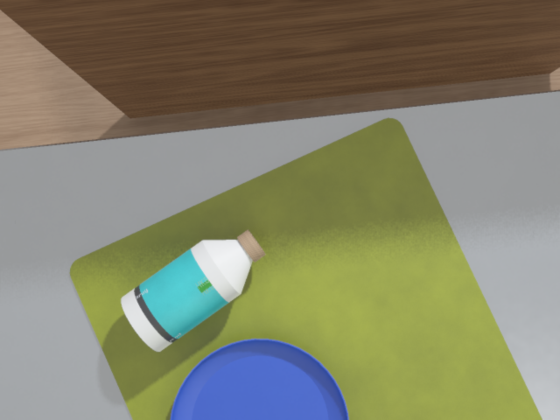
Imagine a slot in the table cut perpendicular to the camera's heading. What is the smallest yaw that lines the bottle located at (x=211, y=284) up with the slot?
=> 35°.
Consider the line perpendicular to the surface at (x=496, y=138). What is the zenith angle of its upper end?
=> 0°.
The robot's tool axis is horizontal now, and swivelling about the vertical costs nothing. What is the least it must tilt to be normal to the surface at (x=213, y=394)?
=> 90°.
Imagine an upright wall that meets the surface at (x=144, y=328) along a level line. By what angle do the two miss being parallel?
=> 79°.
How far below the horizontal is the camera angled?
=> 87°.
